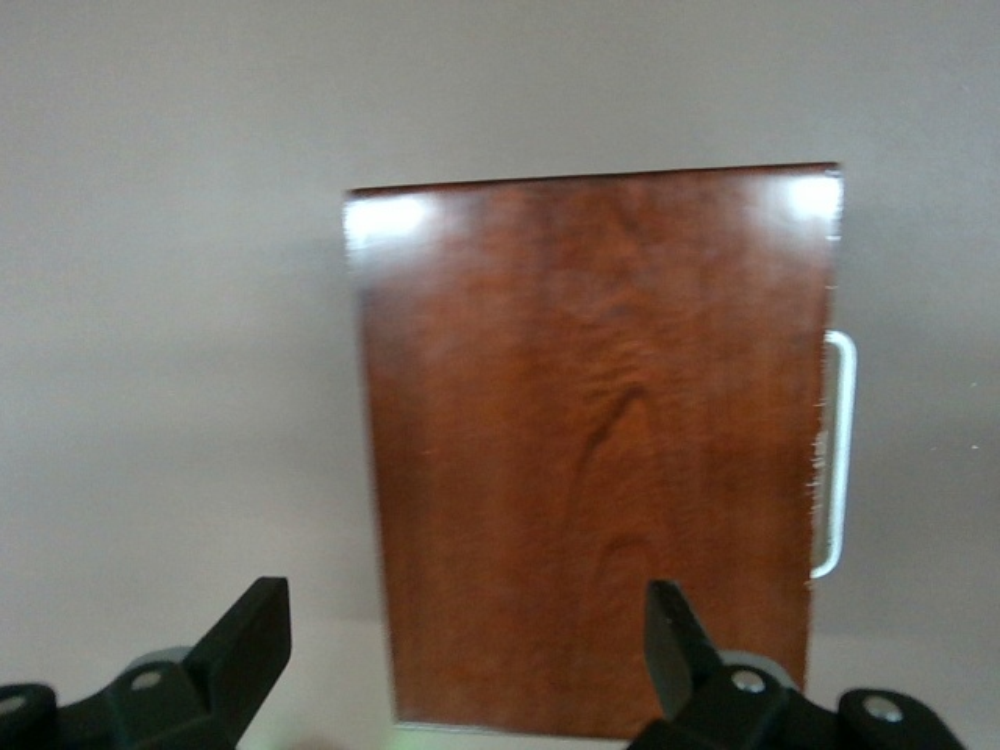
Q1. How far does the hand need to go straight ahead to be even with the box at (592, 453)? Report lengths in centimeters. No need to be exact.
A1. Estimated 18 cm.

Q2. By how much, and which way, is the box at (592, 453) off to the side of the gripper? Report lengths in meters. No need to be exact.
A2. Just about 0.06 m right.

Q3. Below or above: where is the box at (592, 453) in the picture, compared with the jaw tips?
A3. In the picture, the box at (592, 453) is above the jaw tips.

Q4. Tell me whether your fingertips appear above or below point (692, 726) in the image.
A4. In the image, the fingertips are above point (692, 726).

